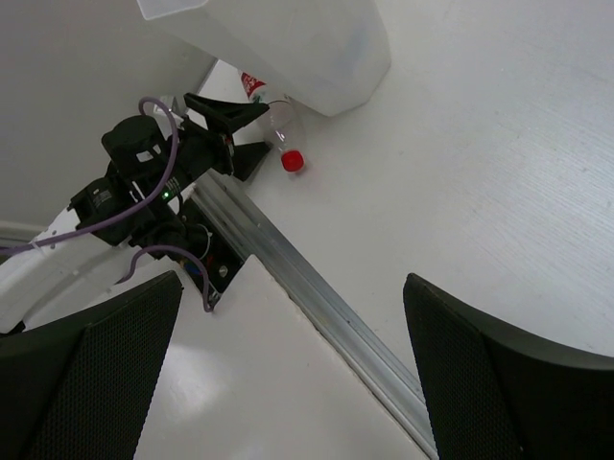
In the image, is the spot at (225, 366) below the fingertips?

Yes.

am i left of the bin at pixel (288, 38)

No

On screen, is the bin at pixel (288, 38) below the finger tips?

No.

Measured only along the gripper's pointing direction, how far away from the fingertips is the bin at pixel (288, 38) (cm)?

Still 31.9 cm.

